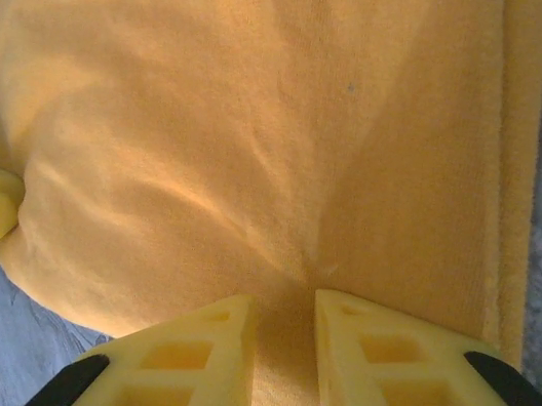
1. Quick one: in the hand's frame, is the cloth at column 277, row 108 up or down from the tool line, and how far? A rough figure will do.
The TCP, moving up or down in the gripper's own frame to center on the cloth at column 277, row 108, needs to go 4 cm up.
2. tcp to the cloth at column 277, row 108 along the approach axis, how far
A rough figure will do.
The cloth at column 277, row 108 lies ahead of the gripper tips, along the gripper axis, by 2 cm.
